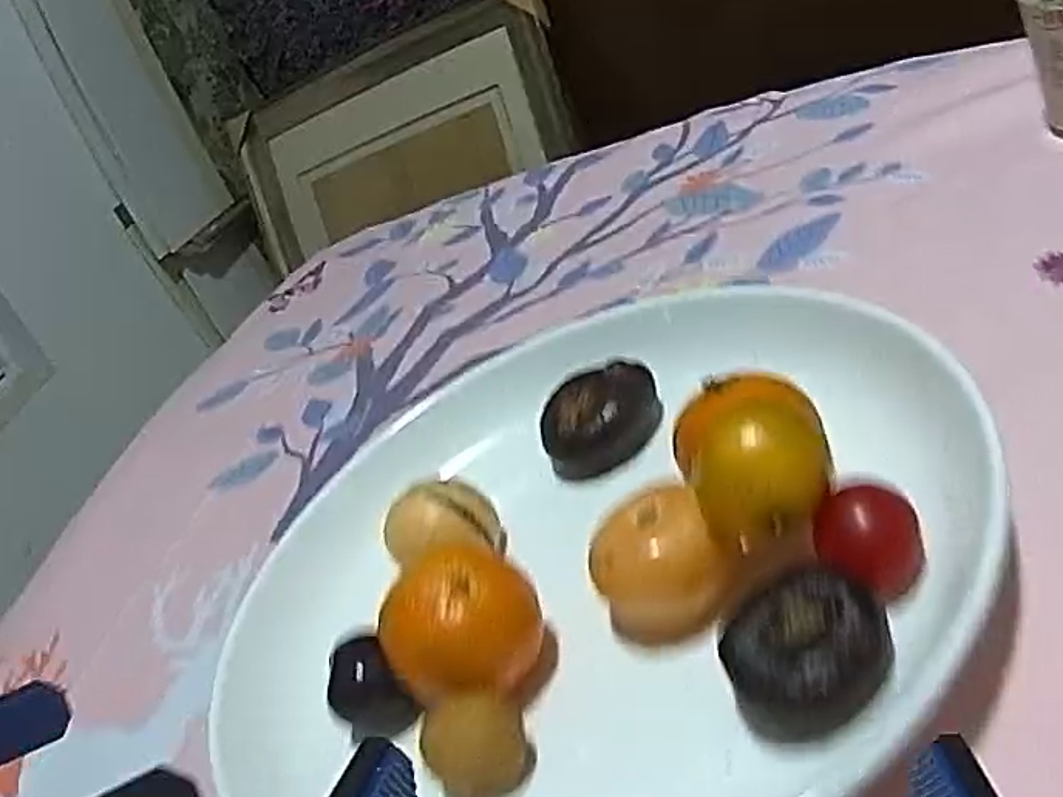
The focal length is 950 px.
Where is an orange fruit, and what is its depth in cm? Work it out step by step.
Location: (459, 618)
Opposite edges: (377, 631), (541, 612)
Apparent span = √((541 − 377)² + (631 − 612)²) = 165 px
Real span ≈ 4.9 cm
Depth = focal length × real span ÷ apparent span = 950 × 4.9 ÷ 165 = 28.2 cm
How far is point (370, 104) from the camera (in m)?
1.400
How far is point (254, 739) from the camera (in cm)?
27.6
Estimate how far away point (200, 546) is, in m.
0.441
